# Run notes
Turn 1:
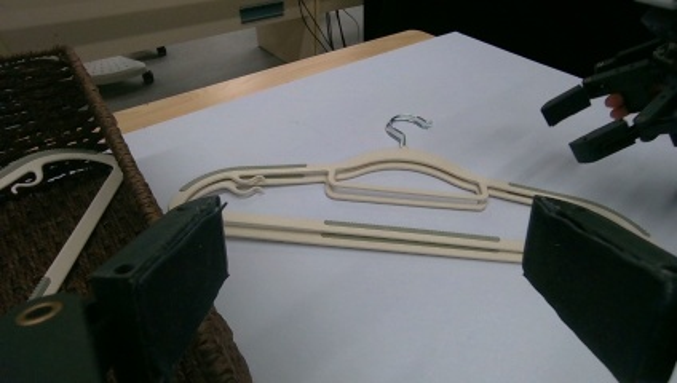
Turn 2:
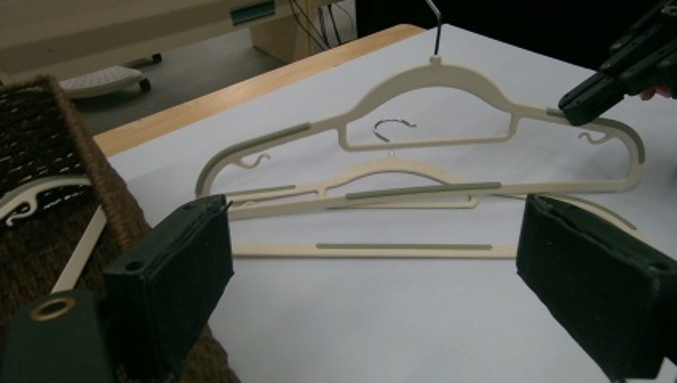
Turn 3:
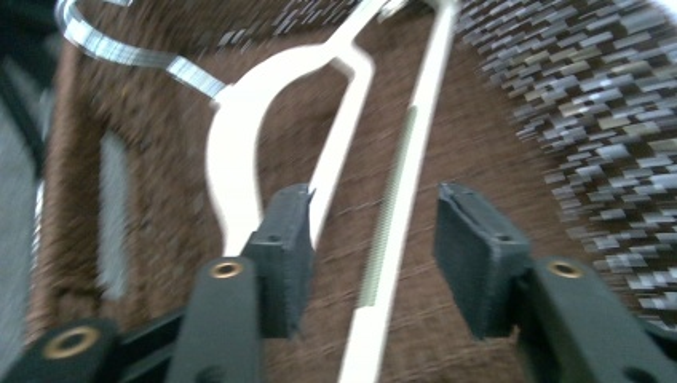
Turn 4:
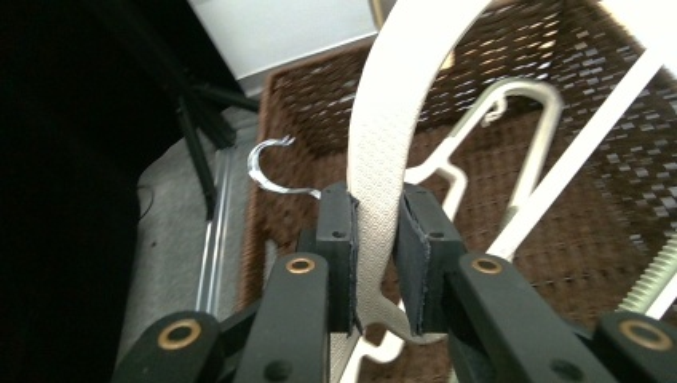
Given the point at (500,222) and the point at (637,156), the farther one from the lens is the point at (500,222).
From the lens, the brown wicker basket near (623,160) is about 24.8cm away.
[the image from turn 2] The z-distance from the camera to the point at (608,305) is 6.7cm.
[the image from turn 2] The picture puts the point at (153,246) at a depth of 7.0cm.
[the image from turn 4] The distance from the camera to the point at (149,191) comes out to 135.2cm.
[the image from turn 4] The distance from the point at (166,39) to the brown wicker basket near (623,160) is 121.0cm.
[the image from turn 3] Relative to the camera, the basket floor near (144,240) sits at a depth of 17.3cm.
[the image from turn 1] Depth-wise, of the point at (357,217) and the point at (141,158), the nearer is the point at (357,217).
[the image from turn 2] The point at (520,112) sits 30.7cm from the camera.
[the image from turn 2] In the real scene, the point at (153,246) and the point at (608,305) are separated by 9.1cm, point to point.
